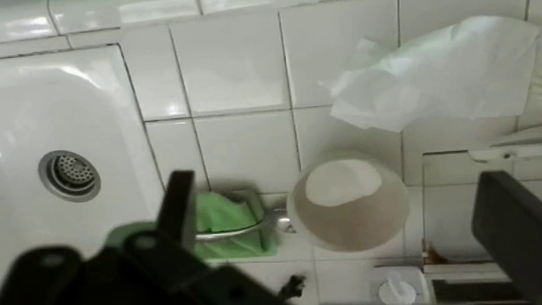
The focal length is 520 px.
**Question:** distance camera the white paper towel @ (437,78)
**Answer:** 0.467 meters

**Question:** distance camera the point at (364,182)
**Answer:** 0.586 meters

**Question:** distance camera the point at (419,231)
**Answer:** 0.639 meters

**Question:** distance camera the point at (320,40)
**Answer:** 0.518 meters

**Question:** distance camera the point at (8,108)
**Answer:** 0.839 meters

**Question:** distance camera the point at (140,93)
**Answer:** 0.569 meters

